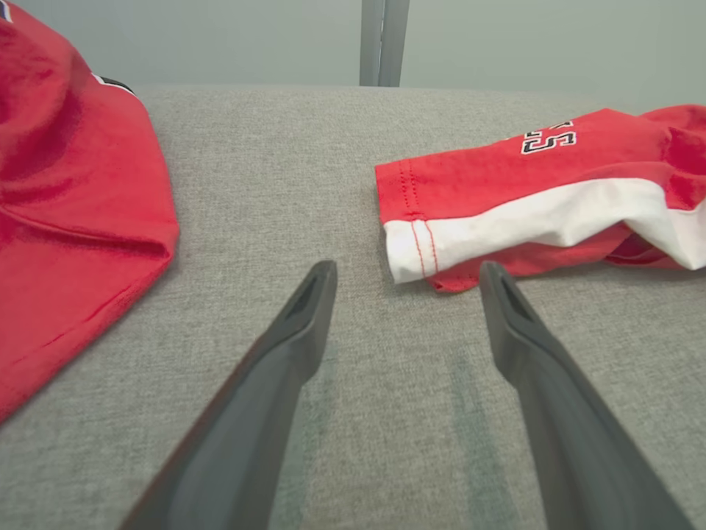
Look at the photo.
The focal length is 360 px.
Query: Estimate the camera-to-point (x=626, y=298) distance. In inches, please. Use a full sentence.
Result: The camera sees point (x=626, y=298) at a depth of 5.7 inches.
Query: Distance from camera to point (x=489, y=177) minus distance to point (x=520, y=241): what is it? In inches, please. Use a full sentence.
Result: The front-to-back separation from point (x=520, y=241) back to point (x=489, y=177) is 1.0 inches.
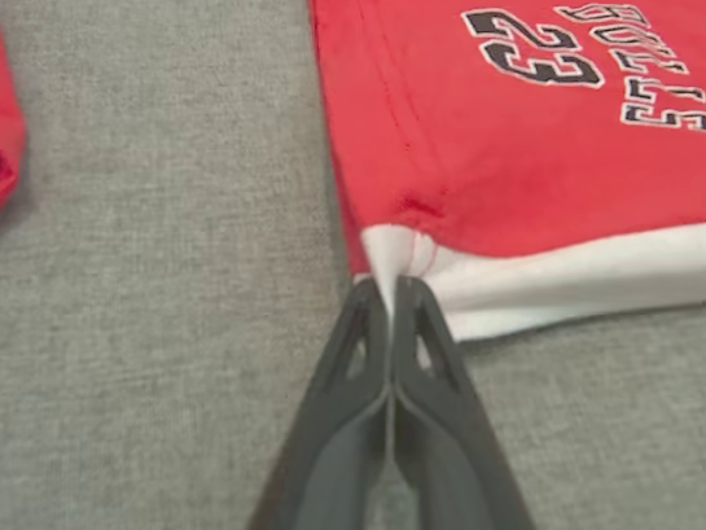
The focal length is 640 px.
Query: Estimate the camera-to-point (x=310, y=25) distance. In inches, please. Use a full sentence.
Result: The camera sees point (x=310, y=25) at a depth of 7.0 inches.
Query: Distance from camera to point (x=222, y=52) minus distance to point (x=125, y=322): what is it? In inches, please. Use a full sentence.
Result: The front-to-back separation from point (x=125, y=322) back to point (x=222, y=52) is 2.1 inches.
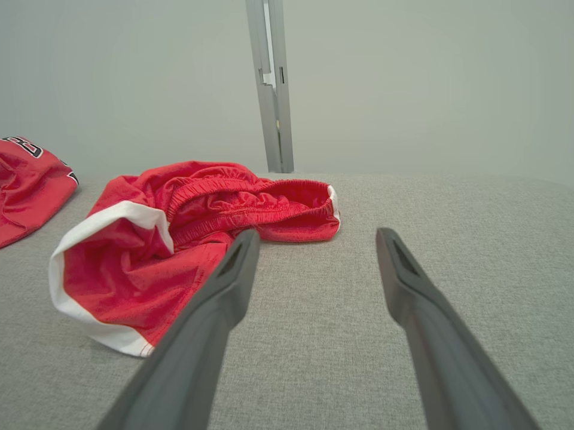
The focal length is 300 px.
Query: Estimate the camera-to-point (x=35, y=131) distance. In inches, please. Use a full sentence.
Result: The camera sees point (x=35, y=131) at a depth of 34.6 inches.
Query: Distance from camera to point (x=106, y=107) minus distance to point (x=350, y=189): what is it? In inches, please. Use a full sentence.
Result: The front-to-back separation from point (x=350, y=189) back to point (x=106, y=107) is 15.2 inches.
